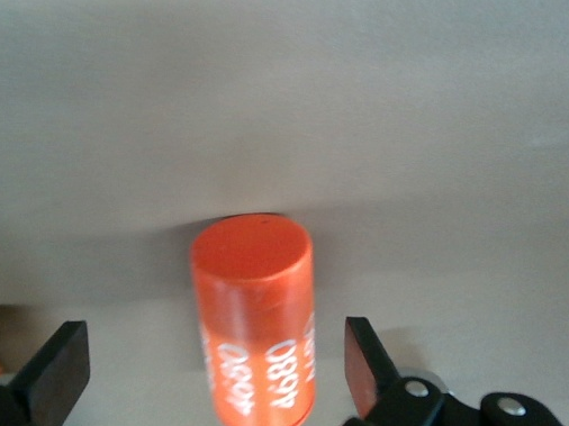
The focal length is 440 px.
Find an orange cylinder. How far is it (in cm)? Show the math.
Pixel: (251, 260)
Edge pixels: (201, 323), (313, 320)
Size in the image = √((313 − 201)² + (323 − 320)²) = 112 px
True size ≈ 4.3 cm
Distance = focal length × true size / size in the image = 440 × 4.3 / 112 = 16.9 cm
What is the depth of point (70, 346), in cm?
13.5
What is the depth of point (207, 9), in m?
0.152
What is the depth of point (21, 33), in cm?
15.2
